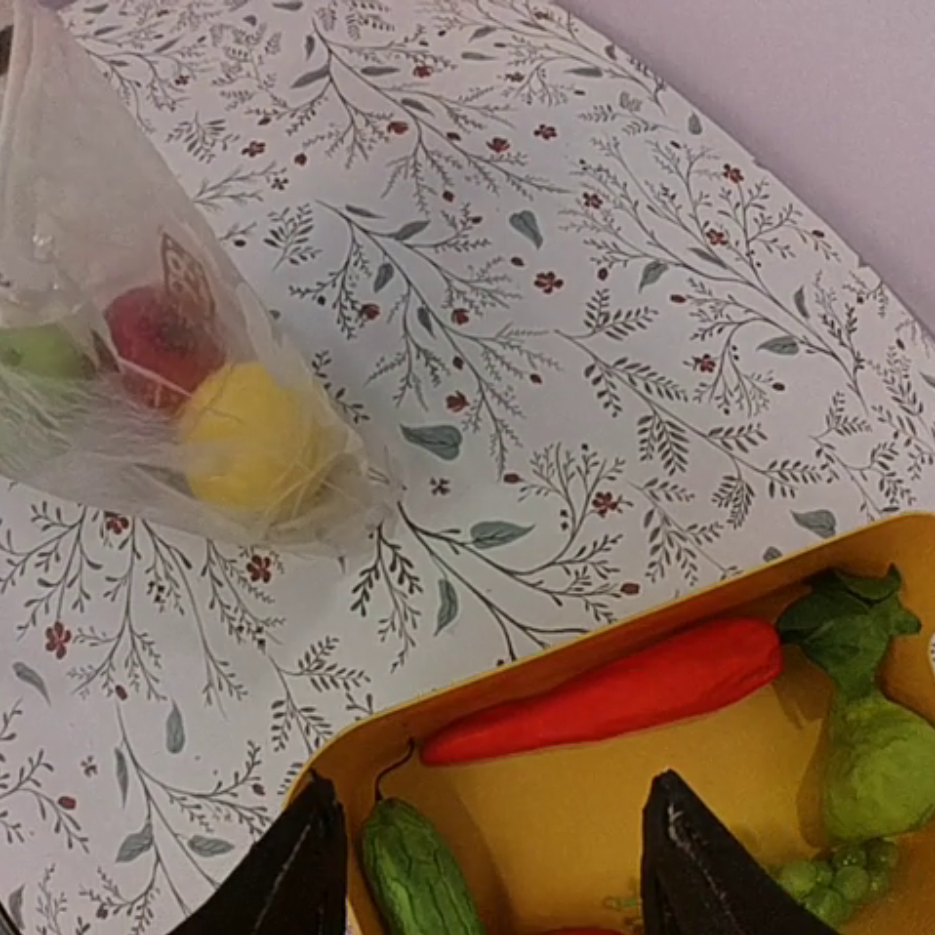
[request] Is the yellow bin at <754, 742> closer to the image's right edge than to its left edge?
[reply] yes
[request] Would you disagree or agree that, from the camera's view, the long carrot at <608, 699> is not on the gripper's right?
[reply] disagree
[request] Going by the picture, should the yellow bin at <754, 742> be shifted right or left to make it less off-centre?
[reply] left
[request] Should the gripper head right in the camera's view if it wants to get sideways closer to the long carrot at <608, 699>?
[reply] yes
